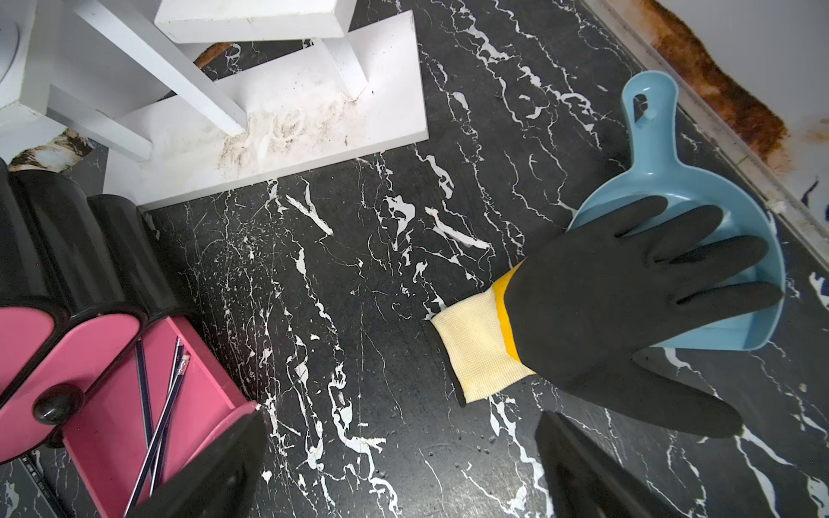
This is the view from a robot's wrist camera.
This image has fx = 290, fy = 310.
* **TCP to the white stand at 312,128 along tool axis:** 30.7 centimeters
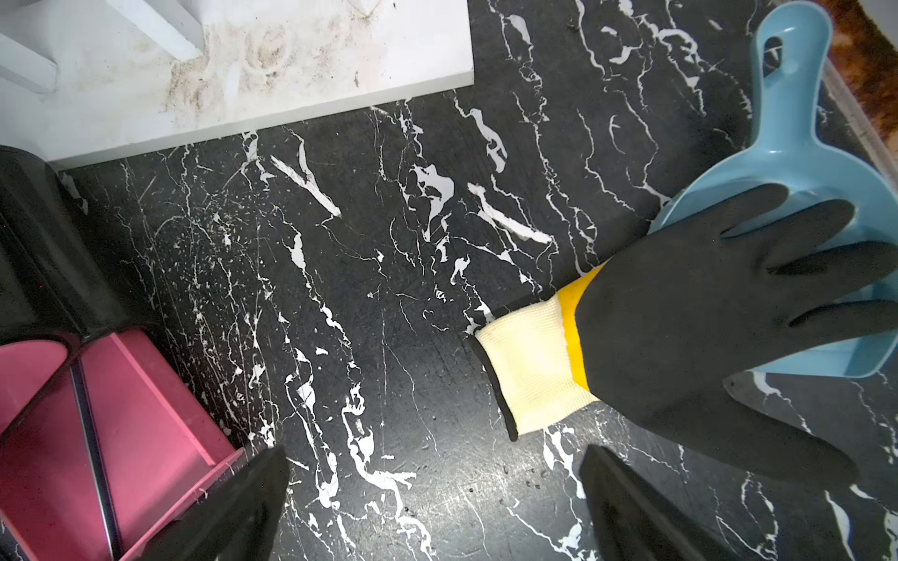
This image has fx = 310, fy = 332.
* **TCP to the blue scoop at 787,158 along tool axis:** 14.3 centimeters
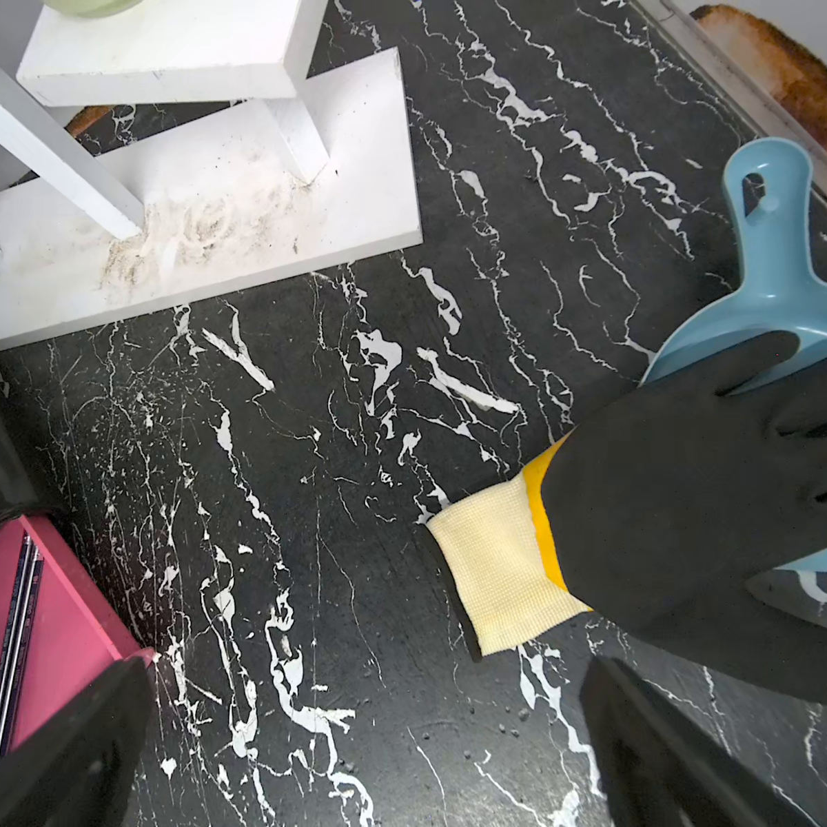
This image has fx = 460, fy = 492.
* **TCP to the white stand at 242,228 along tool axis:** 31.4 centimeters
